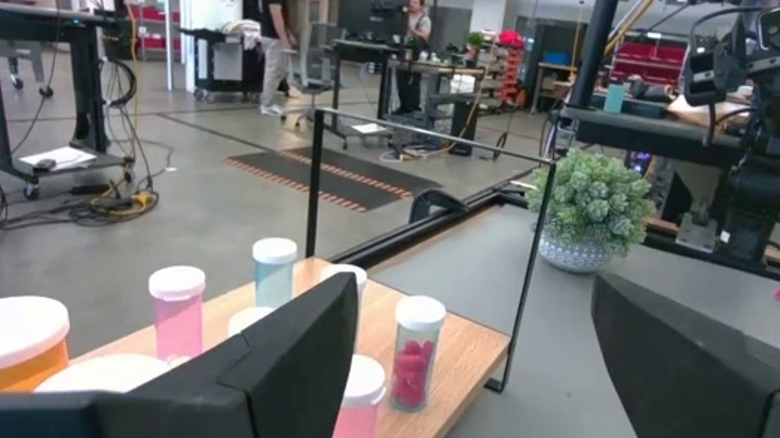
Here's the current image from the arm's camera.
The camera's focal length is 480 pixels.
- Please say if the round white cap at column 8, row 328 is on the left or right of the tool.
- For alignment with the round white cap at column 8, row 328, the direction of travel is left.
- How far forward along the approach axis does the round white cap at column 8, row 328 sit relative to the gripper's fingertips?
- The along-axis distance from the fingertips to the round white cap at column 8, row 328 works out to 8.0 centimetres.
